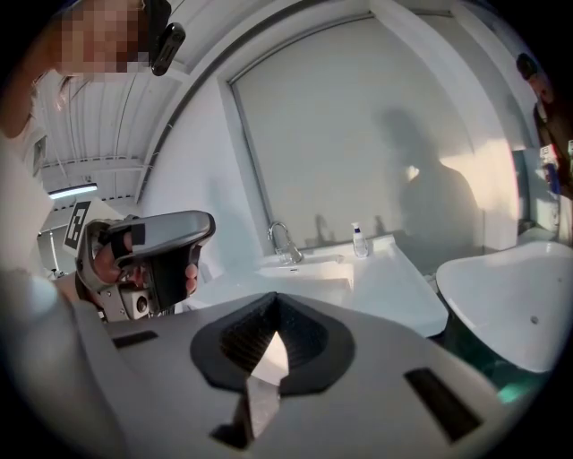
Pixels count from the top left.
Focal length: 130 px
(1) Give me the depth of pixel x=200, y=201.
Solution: 1091 mm.
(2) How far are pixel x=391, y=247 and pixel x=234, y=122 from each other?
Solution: 1297 mm.
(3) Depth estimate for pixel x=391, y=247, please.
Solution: 497 mm.
